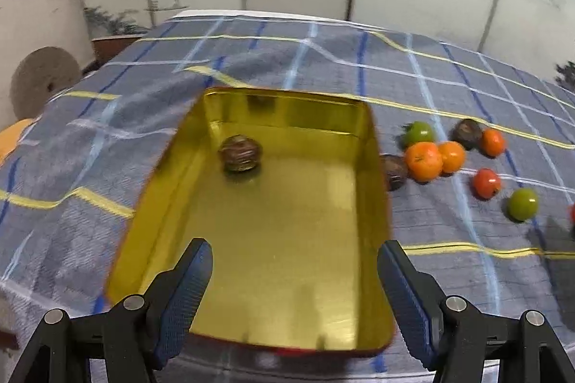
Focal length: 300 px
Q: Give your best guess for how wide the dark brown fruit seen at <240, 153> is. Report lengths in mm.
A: The real-world width of the dark brown fruit seen at <240, 153> is close to 40 mm.
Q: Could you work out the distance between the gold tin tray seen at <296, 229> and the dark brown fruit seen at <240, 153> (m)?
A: In the real scene, the gold tin tray seen at <296, 229> and the dark brown fruit seen at <240, 153> are separated by 0.086 m, point to point.
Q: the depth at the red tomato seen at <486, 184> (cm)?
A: The z-distance from the camera to the red tomato seen at <486, 184> is 25.9 cm.
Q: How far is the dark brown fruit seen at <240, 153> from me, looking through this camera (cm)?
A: The dark brown fruit seen at <240, 153> has a depth from the camera of 26.9 cm.
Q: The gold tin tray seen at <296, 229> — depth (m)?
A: The camera sees the gold tin tray seen at <296, 229> at a depth of 0.242 m.
